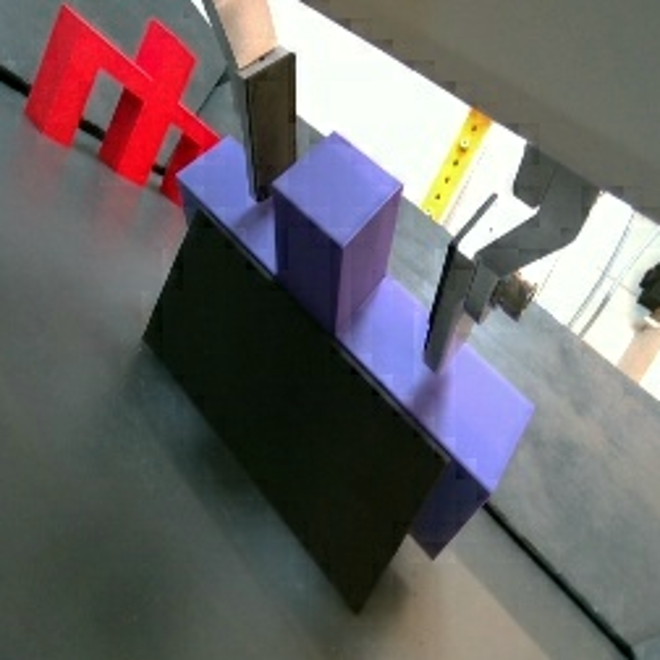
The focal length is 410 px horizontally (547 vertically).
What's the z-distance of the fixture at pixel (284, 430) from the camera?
5.8 inches
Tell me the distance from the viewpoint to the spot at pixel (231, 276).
6.2 inches
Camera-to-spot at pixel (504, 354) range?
15.9 inches
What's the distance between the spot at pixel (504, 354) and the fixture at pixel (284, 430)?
12.6 inches
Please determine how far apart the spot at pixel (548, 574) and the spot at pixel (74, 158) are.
17.0 inches
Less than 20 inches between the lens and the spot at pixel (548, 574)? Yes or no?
yes
